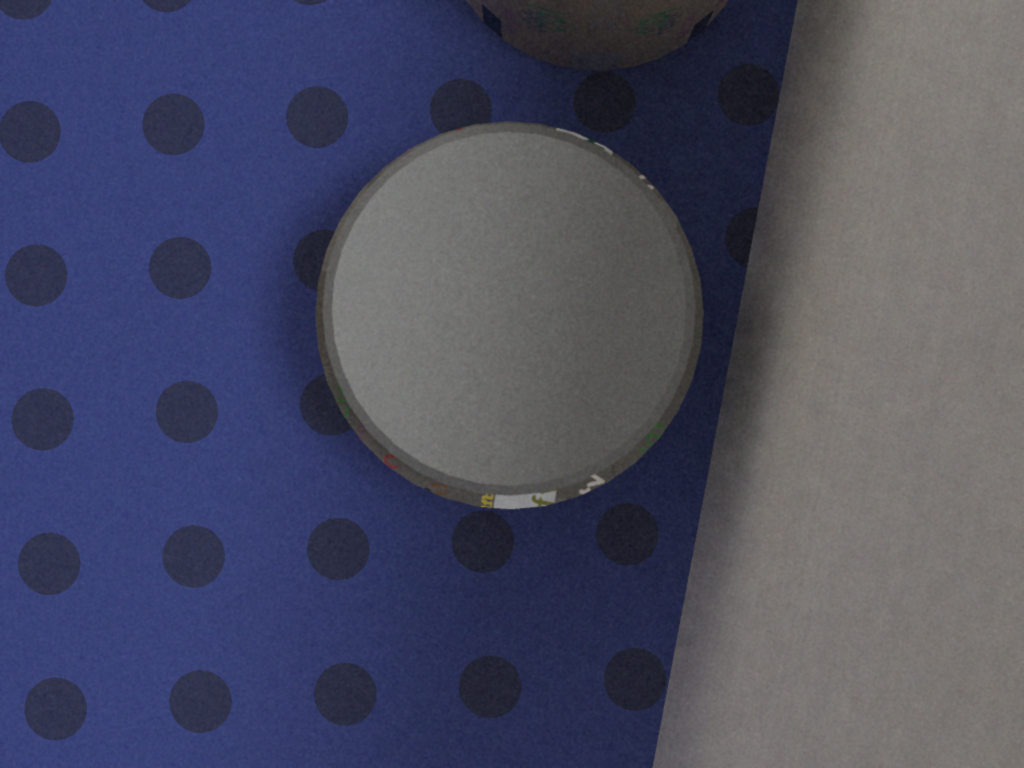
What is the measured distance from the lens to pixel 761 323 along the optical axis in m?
0.443

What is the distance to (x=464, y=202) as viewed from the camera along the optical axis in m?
0.404

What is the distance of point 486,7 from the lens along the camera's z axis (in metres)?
0.475

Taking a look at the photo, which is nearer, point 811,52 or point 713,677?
point 713,677

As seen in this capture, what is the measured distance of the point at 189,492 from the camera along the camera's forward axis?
49.9 centimetres

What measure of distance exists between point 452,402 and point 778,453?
67 mm

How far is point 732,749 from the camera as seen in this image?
35.8cm

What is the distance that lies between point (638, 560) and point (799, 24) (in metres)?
0.132

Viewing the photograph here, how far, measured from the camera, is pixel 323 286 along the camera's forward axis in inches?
16.64

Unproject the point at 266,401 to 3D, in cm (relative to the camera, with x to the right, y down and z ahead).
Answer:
(-5.9, 0.4, 49.9)

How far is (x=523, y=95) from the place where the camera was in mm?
501

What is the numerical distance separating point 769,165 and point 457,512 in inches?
4.39

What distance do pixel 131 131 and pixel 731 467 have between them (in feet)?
0.554

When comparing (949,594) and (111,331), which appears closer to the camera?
(949,594)

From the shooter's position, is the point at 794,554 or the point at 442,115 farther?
the point at 442,115

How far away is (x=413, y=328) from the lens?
1.324ft

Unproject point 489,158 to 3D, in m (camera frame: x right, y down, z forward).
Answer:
(-0.004, -0.044, 0.404)
